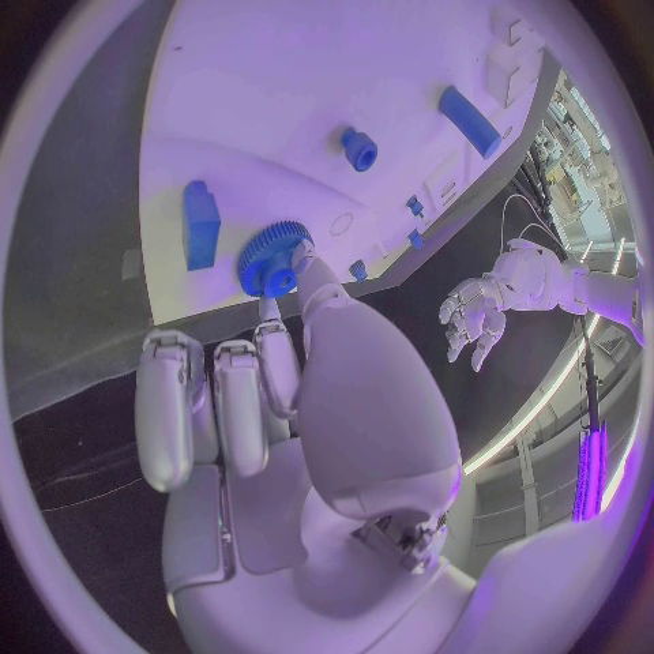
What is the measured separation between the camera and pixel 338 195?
115mm

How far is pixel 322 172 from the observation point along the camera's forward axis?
0.081 metres

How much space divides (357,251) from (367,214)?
60 mm

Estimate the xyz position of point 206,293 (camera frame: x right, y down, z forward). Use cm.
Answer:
(-8.3, -1.9, 11.7)

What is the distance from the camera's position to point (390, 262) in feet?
1.122

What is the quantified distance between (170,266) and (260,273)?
2.21 inches

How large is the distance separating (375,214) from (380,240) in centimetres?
6.6

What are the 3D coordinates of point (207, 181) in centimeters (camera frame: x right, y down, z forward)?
(-4.7, -4.8, 5.9)

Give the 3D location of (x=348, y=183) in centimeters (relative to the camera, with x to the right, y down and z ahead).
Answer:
(1.6, -6.8, 9.6)

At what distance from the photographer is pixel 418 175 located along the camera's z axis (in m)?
0.137

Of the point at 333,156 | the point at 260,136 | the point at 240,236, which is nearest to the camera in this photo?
the point at 260,136

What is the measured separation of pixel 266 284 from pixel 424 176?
0.571 feet

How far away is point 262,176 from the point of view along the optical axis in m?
0.073

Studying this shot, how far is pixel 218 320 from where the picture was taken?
6.67 inches

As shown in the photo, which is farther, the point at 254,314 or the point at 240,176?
the point at 254,314

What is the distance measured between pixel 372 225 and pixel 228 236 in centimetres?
14.7

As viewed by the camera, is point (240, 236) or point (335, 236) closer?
point (240, 236)

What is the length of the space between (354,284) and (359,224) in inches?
6.72

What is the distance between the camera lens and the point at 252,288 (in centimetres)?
12.4

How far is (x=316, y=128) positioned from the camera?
5.8cm

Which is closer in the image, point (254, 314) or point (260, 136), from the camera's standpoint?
point (260, 136)

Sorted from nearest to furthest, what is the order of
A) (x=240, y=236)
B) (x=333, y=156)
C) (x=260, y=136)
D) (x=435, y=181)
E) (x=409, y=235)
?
(x=260, y=136)
(x=333, y=156)
(x=240, y=236)
(x=435, y=181)
(x=409, y=235)

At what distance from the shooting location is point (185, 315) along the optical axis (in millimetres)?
121
